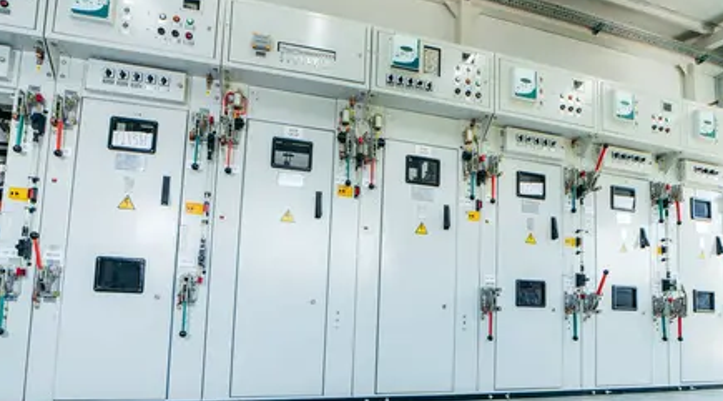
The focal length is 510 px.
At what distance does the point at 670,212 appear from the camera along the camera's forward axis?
5.34 meters

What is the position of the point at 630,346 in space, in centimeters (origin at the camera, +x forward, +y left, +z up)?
(493, -257, -139)

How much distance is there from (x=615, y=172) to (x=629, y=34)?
213 centimetres

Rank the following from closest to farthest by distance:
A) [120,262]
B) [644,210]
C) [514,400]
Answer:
1. [120,262]
2. [514,400]
3. [644,210]

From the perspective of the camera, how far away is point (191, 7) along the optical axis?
137 inches

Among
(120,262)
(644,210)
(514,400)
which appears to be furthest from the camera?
(644,210)

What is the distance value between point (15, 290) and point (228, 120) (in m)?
1.74

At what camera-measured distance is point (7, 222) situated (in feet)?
10.5

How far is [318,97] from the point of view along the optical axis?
399 cm

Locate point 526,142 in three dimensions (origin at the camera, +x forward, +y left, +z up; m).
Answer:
(4.62, -1.48, 0.53)

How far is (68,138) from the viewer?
338 cm

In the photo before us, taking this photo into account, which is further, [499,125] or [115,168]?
[499,125]

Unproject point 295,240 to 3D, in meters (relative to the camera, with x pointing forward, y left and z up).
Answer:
(3.80, 0.50, -0.30)

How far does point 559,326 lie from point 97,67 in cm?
427

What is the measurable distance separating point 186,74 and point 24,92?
1037mm

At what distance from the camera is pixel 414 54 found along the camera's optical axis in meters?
3.95

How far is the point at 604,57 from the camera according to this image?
6.26 m

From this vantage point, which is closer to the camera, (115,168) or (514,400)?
(115,168)

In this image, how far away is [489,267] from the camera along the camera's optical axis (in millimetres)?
4383

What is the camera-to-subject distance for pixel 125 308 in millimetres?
3375

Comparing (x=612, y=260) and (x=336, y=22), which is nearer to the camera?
(x=336, y=22)

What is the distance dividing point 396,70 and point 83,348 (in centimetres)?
293

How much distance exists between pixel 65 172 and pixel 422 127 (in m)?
2.69
